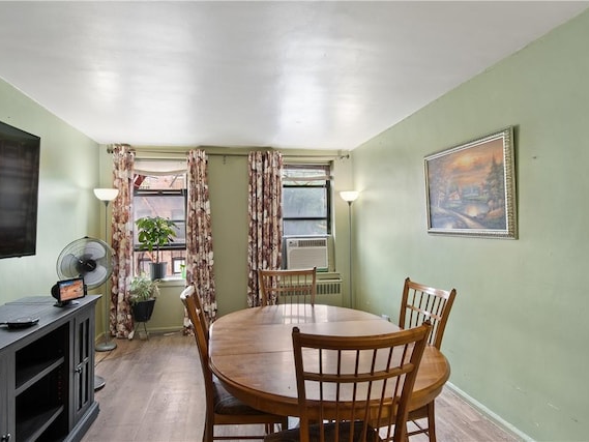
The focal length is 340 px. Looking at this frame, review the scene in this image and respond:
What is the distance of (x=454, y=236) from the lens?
2.62m

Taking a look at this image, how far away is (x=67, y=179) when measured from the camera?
10.5ft

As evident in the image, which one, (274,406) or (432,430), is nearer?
(274,406)

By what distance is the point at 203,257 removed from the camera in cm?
415

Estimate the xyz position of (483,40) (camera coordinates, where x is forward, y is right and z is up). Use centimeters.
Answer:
(192, 106, 101)

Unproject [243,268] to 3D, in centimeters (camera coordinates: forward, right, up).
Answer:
(438, -66, -62)

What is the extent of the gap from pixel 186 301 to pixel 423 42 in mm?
1884

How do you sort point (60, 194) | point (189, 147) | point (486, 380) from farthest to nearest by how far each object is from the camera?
point (189, 147)
point (60, 194)
point (486, 380)

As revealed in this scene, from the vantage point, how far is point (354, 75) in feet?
7.63

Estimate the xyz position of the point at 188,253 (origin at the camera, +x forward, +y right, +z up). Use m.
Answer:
(4.12, -1.30, -0.39)

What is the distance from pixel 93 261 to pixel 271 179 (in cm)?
231

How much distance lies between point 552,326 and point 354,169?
122 inches

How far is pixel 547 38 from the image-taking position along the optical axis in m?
1.87

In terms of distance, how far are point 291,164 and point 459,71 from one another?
2653mm

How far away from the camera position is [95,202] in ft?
13.0

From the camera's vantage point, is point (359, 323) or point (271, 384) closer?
point (271, 384)

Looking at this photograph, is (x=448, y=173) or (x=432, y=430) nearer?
(x=432, y=430)

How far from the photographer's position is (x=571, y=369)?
1.78 m

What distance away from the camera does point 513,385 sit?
213cm

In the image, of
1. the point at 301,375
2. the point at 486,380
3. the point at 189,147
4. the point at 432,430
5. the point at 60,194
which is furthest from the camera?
the point at 189,147

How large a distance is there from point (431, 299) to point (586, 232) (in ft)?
4.65

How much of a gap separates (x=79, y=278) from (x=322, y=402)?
6.25 ft

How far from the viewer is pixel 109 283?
13.0ft
